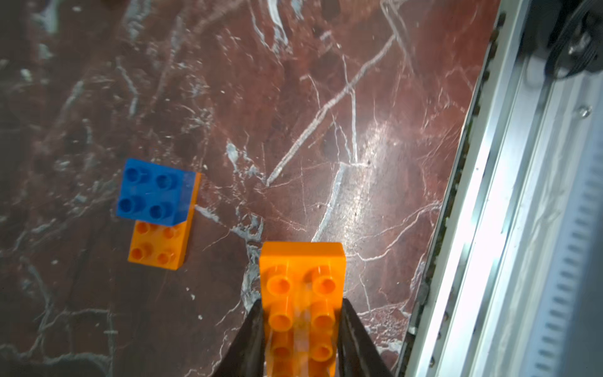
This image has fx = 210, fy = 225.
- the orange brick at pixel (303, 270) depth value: 0.074 m
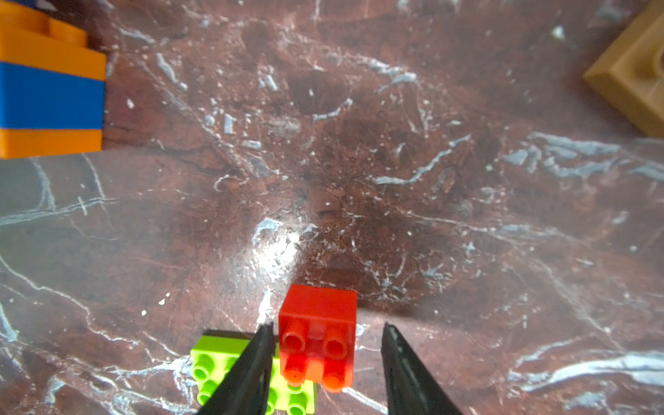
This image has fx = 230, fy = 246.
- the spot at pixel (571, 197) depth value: 0.086 m
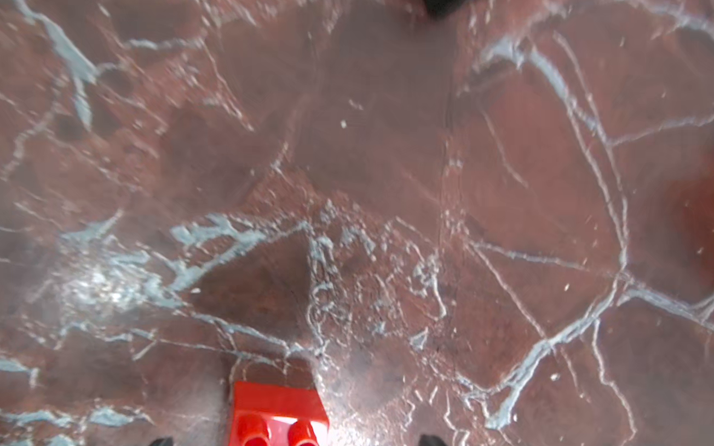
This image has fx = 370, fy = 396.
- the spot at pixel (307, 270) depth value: 0.129 m
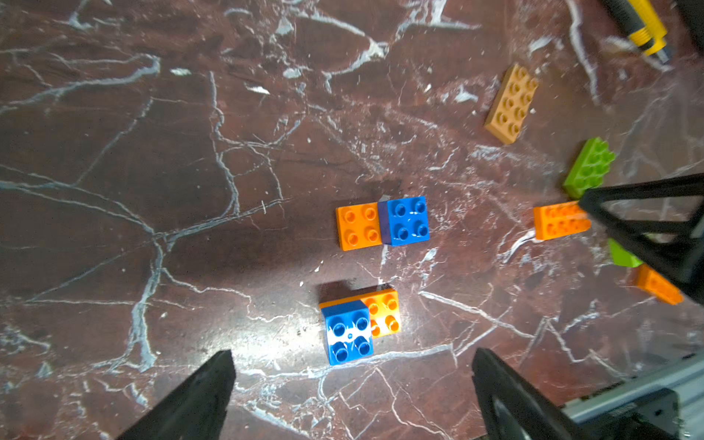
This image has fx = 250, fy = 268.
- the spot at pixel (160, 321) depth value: 0.163 m
